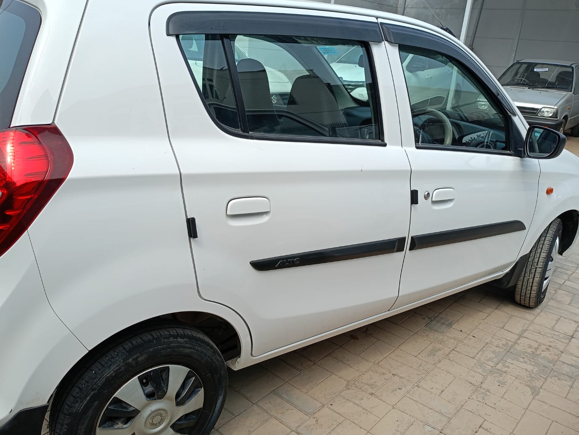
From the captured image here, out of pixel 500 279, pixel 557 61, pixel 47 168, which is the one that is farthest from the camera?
pixel 557 61

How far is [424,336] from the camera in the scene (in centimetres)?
311

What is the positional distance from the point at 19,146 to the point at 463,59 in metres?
2.23

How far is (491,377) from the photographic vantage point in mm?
2745

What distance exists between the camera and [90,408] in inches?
62.6

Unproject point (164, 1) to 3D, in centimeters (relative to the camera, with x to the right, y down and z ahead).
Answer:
(-43, -74, 166)

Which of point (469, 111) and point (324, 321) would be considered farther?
point (469, 111)

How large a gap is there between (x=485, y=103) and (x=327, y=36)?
3.96 ft

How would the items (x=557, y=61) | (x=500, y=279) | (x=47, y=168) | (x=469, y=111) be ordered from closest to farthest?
(x=47, y=168), (x=469, y=111), (x=500, y=279), (x=557, y=61)

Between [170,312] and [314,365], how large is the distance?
1.30 metres

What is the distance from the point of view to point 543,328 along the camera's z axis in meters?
3.34

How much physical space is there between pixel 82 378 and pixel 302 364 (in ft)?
4.65

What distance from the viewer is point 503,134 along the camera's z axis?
287 centimetres

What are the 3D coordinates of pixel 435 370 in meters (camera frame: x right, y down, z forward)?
(0.83, 0.87, 2.77)

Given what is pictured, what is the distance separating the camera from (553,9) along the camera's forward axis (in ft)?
43.1

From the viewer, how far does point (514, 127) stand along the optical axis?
2.86m

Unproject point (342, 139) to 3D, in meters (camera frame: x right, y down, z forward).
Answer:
(0.23, -0.34, 2.13)

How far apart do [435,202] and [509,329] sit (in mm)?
1417

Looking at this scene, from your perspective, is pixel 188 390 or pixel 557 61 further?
pixel 557 61

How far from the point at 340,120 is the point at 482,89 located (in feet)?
3.57

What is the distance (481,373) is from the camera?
278cm

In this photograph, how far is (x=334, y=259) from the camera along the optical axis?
2.11 metres

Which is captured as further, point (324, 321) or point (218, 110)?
point (324, 321)
